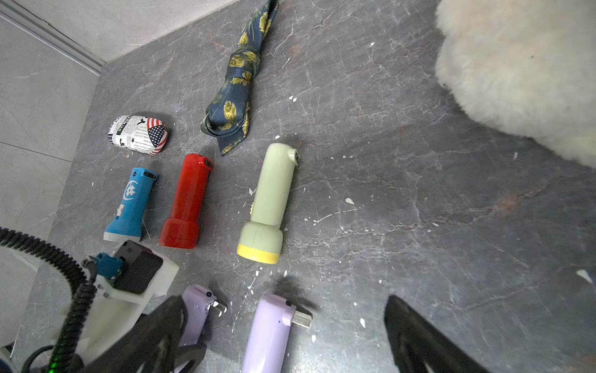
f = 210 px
Could you tell me how far to the left or right the red plastic flashlight at (181, 227) is from the fingers? Answer in a sentence. -> The horizontal offset in the image from the tool tip to the red plastic flashlight at (181, 227) is 0.137 metres left.
What is the depth gap between the gripper fingertips and the red plastic flashlight at (181, 227), along the approach direction only? Answer in a sentence. -> The approach depth from the fingertips to the red plastic flashlight at (181, 227) is about 0.153 metres.
